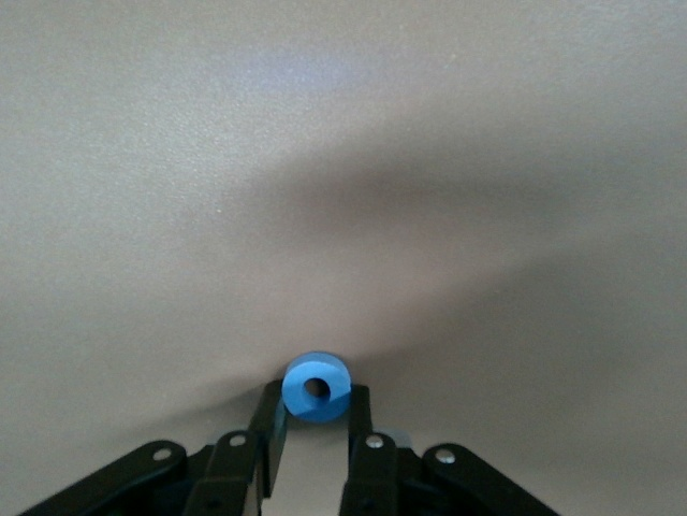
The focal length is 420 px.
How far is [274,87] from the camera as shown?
0.137m

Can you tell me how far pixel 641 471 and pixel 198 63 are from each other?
0.228 metres

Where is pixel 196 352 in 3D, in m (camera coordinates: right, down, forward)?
(-0.057, 0.035, 0.158)

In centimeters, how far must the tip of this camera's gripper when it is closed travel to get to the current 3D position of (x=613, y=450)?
11.9

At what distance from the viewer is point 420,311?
0.503 ft

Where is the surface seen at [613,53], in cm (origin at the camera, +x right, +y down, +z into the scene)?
(8.7, -6.7, 13.3)

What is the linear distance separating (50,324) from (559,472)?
20.9cm

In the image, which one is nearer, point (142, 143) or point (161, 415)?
point (142, 143)

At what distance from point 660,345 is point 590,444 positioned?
4.7cm

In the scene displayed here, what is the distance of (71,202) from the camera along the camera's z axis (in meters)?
0.146

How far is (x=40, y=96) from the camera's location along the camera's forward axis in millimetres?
138

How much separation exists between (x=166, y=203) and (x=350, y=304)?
0.244ft

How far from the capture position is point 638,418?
16.2cm

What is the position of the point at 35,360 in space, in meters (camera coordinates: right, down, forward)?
(-0.120, 0.039, 0.159)

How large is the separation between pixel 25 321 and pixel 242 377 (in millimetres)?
84

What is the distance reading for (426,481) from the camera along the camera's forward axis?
0.351 ft

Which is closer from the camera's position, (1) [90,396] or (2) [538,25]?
(2) [538,25]

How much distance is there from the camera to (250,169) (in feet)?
0.469

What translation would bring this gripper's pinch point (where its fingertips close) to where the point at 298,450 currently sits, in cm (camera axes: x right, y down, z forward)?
(-0.8, 1.7, 0.3)

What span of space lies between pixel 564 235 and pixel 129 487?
0.151 meters

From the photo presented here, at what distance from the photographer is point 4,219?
14.7cm

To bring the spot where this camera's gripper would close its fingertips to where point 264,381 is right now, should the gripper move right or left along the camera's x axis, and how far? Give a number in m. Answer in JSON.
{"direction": "left", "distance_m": 0.021}

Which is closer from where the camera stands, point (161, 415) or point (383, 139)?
point (383, 139)

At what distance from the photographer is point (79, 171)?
143 mm

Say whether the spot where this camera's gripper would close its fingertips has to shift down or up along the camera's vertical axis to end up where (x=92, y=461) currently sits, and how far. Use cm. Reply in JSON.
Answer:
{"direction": "down", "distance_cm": 2.3}
